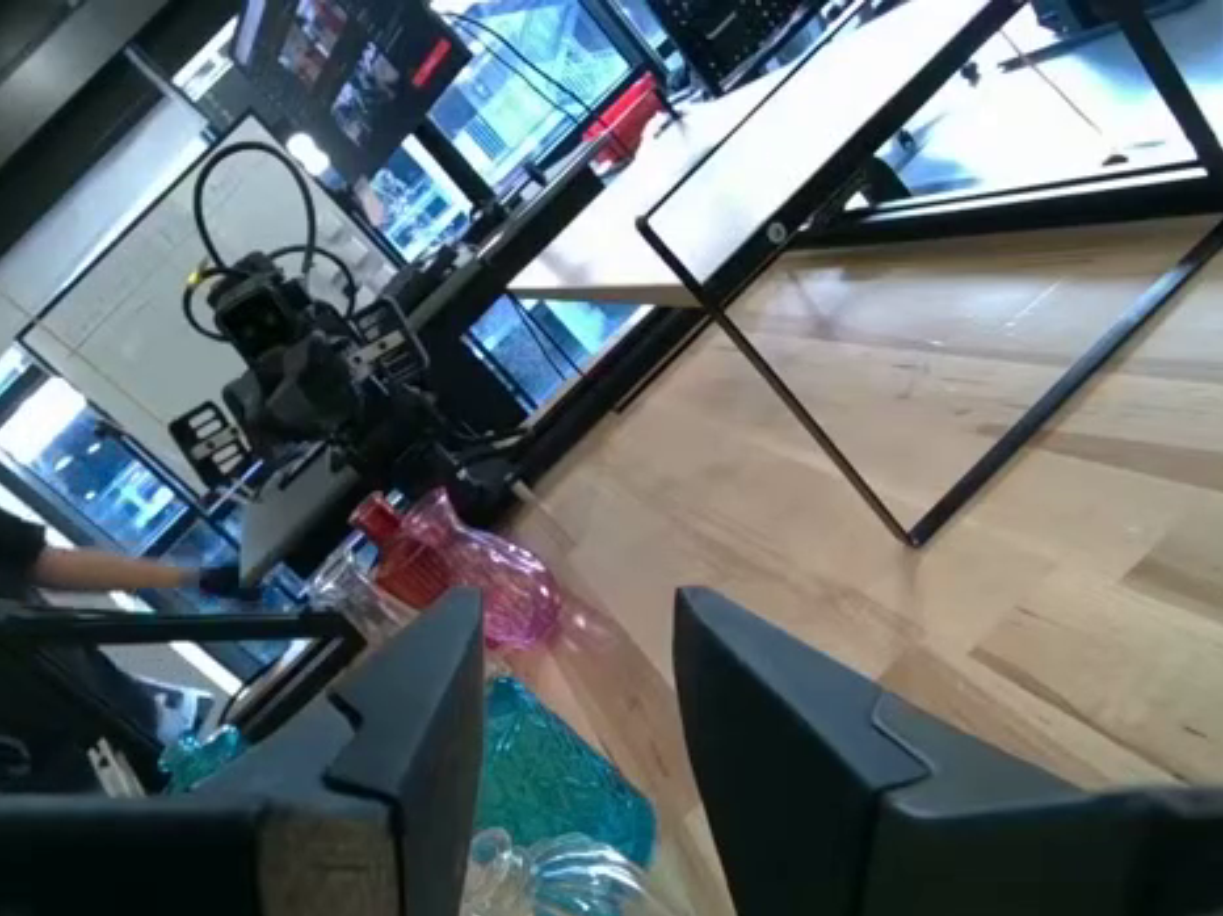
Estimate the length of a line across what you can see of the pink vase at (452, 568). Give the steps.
Physical size ≈ 15.0 cm
Opposite edges: (363, 504), (546, 635)
Size in the image = √((546 - 363)² + (635 - 504)²) = 225 px
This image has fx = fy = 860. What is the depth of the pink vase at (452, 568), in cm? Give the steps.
Depth = focal length × physical size / size in the image = 860 × 15.0 / 225 = 57.3 cm
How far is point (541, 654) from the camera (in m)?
0.528
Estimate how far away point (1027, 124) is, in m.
2.406
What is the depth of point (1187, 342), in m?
0.331
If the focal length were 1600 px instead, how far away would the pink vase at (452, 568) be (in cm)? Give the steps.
Depth = focal length × physical size / size in the image = 1600 × 15.0 / 225 = 106.7 cm
